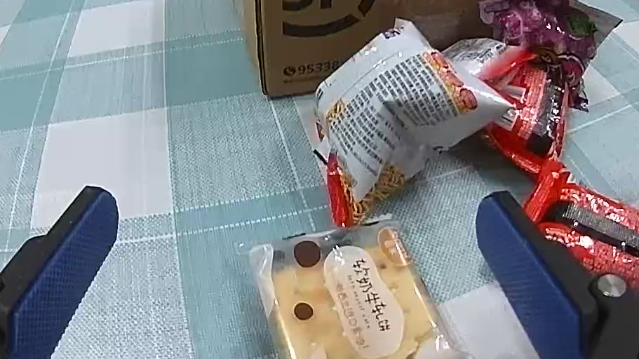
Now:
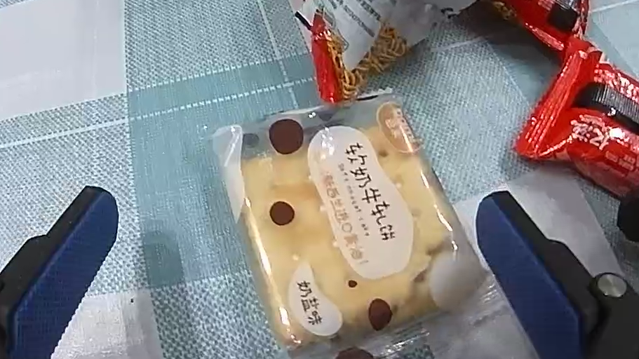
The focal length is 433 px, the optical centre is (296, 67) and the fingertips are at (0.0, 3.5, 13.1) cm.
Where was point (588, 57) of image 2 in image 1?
[559, 177]
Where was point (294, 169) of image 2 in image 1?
[313, 278]
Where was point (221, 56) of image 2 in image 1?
[252, 185]
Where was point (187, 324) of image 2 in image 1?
out of view
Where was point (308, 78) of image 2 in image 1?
[324, 205]
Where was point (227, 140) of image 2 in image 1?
[261, 256]
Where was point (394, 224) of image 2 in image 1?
[389, 319]
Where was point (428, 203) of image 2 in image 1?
[417, 303]
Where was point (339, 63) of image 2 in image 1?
[349, 195]
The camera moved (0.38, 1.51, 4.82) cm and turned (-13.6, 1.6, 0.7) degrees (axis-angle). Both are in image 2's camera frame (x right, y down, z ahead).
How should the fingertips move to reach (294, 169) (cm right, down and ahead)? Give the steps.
Same point in image 1: (313, 278)
Lens distortion: too large to triangulate
Estimated depth ≈ 14.4 cm
Right of the camera = (x - centre x) × depth / focal length = (294 - 296) × 14.4 / 433 = -0.1 cm
Down from the camera = (y - centre y) × depth / focal length = (169 - 67) × 14.4 / 433 = 3.4 cm
Offset = (right, down, depth) - fingertips = (-0.1, 3.4, 14.4) - (0.0, 3.5, 13.1) = (-0.1, -0.1, 1.3) cm
Would the fingertips close on that exact spot? maybe
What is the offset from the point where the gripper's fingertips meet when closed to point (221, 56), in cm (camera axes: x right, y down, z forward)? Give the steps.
Same point in image 1: (252, 185)
Lens distortion: too large to triangulate
Estimated depth ≈ 20.6 cm
Right of the camera = (x - centre x) × depth / focal length = (221 - 296) × 20.6 / 433 = -3.6 cm
Down from the camera = (y - centre y) × depth / focal length = (56 - 67) × 20.6 / 433 = -0.5 cm
Offset = (right, down, depth) - fingertips = (-3.6, -0.5, 20.6) - (0.0, 3.5, 13.1) = (-3.6, -4.0, 7.5) cm
Would the fingertips close on that exact spot? no
